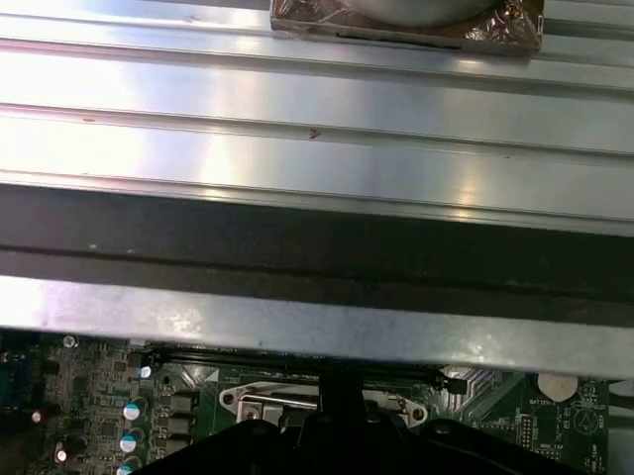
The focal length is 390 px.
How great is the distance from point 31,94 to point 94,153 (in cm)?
5.2

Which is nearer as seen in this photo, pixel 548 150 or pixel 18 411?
pixel 18 411

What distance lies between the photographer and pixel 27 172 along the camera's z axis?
227mm

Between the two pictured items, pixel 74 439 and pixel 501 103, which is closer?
pixel 74 439

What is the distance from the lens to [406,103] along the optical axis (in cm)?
23.3

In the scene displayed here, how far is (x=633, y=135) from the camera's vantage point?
0.232 m

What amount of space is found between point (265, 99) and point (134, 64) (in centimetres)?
8.2

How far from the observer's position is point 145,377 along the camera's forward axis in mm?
194

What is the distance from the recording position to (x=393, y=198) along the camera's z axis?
23.0cm

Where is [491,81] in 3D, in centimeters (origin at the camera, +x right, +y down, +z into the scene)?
(10.6, -9.6, 23.4)

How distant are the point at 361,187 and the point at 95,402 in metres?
0.180

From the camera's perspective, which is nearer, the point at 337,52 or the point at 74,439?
the point at 74,439

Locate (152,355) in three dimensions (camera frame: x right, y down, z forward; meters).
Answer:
(-0.079, 0.056, 0.191)

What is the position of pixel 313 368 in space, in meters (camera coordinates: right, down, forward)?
(-0.001, 0.063, 0.194)

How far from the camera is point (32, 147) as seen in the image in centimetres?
22.8

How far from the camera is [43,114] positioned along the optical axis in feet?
0.756

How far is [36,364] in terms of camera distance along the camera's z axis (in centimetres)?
19.4

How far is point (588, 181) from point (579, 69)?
0.224ft

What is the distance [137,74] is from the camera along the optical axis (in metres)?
0.232

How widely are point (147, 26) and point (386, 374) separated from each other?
0.789ft

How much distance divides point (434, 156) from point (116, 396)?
21.5 cm
